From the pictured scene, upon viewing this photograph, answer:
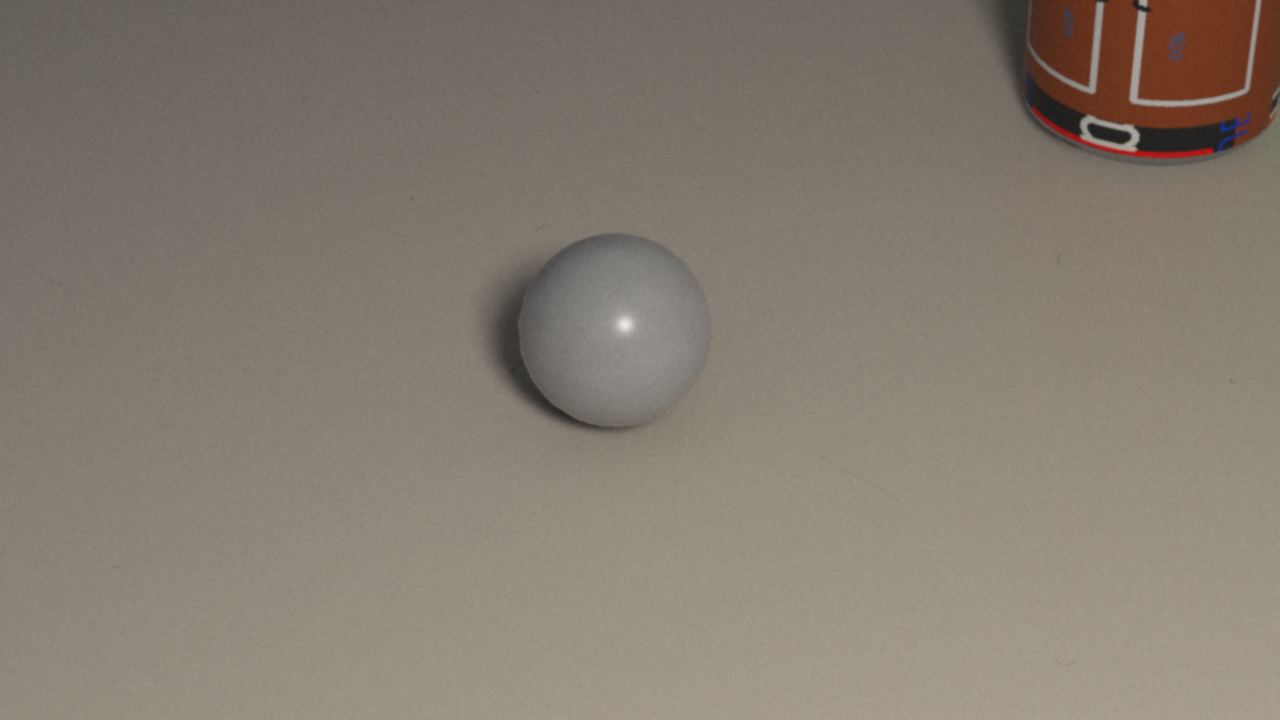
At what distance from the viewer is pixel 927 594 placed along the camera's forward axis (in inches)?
21.21

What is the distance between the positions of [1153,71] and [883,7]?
0.111 meters

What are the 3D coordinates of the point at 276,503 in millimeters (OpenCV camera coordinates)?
(-79, 31, 567)

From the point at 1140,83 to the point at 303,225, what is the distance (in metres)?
0.211

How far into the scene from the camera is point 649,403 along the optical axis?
22.33 inches

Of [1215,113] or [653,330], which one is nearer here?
[653,330]

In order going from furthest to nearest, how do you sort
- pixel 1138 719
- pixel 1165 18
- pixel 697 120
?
pixel 697 120 → pixel 1165 18 → pixel 1138 719

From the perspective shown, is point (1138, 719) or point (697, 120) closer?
point (1138, 719)

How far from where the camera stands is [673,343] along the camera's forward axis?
1.844ft

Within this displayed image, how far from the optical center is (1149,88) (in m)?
0.650

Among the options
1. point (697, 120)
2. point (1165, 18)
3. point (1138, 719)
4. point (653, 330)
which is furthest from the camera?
point (697, 120)

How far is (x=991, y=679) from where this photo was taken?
20.39 inches

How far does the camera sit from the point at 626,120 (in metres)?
0.692

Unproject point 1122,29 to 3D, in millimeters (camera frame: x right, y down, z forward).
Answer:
(118, -81, 643)

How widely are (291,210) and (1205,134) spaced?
0.231 metres

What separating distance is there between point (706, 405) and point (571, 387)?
41mm

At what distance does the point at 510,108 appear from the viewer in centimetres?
69.8

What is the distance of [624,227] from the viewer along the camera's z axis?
65.1 centimetres

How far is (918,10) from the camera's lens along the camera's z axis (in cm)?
73.5

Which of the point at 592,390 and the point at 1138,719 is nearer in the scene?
the point at 1138,719

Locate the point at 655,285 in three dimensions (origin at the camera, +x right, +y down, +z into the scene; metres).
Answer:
(0.003, -0.016, 0.562)

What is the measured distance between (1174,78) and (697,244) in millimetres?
125

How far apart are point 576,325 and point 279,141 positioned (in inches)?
6.28
